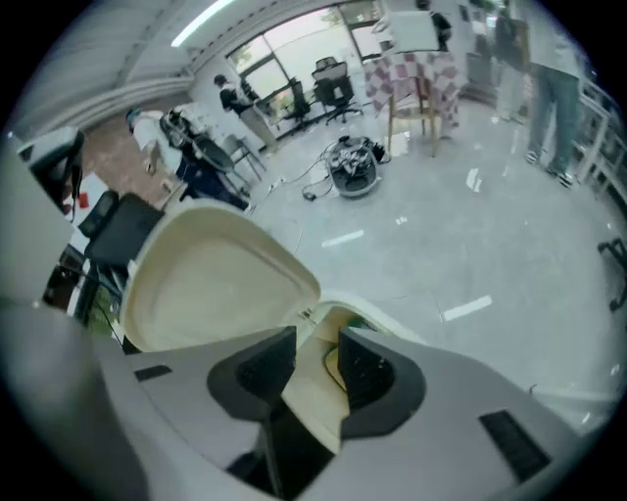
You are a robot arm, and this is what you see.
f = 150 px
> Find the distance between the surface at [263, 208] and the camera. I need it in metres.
I'd estimate 1.434 m.
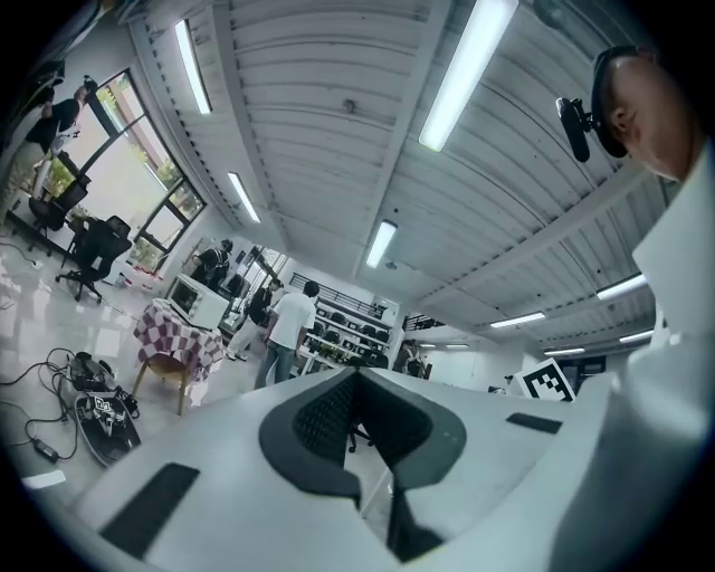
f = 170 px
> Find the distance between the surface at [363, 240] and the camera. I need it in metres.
I'd estimate 2.755 m.
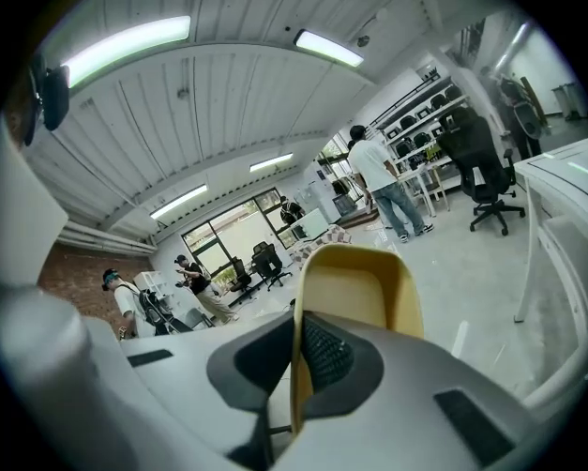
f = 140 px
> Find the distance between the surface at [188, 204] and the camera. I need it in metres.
I'd estimate 3.053 m.
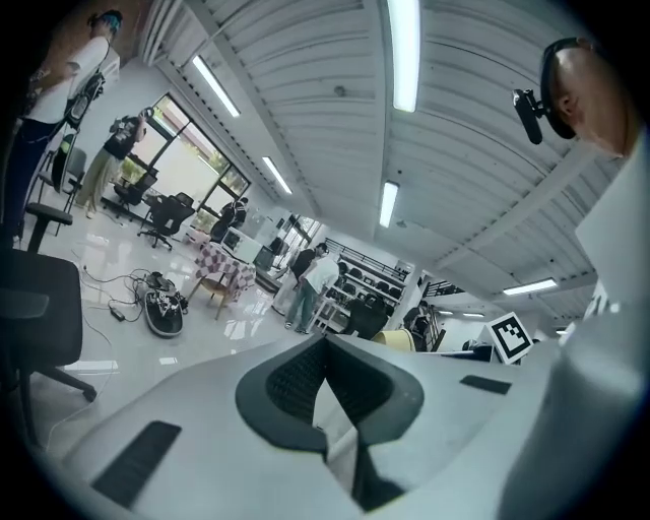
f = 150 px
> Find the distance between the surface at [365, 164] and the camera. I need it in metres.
I'd estimate 2.166 m.
